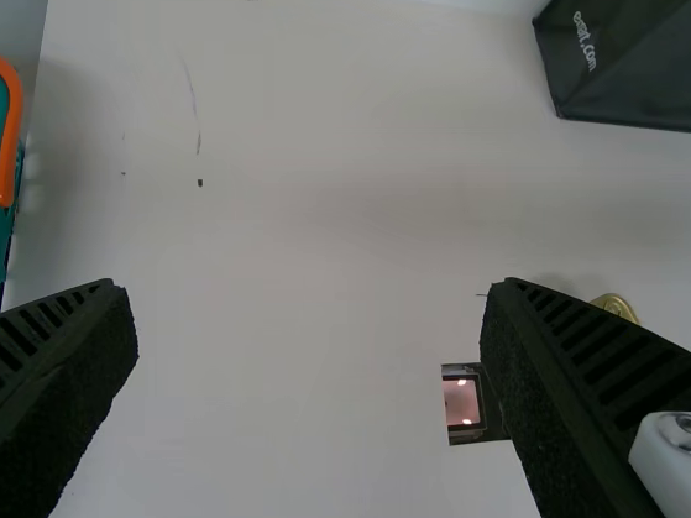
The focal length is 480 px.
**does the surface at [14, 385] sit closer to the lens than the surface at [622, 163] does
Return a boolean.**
True

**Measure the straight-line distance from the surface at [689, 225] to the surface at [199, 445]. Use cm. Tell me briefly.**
Estimated: 51.5 centimeters.

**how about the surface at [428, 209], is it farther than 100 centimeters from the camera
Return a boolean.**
False

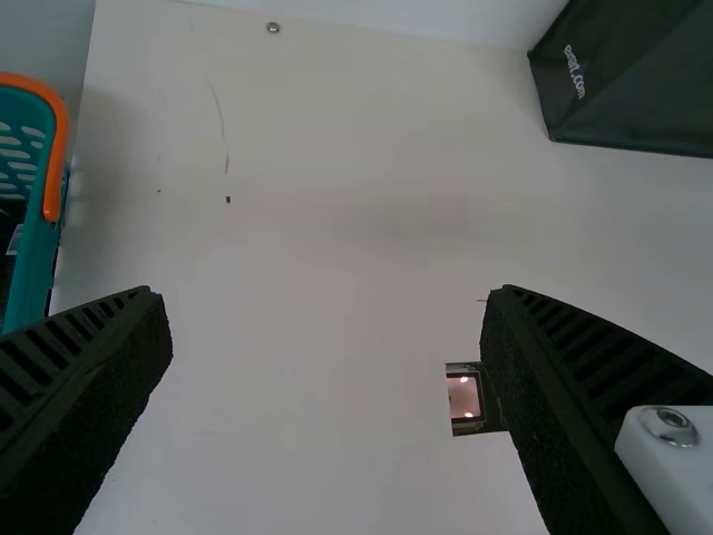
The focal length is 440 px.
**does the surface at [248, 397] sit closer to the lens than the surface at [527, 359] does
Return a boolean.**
False

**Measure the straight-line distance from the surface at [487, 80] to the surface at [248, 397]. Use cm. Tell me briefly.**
Estimated: 43.5 centimeters.

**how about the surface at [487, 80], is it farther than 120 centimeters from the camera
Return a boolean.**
False

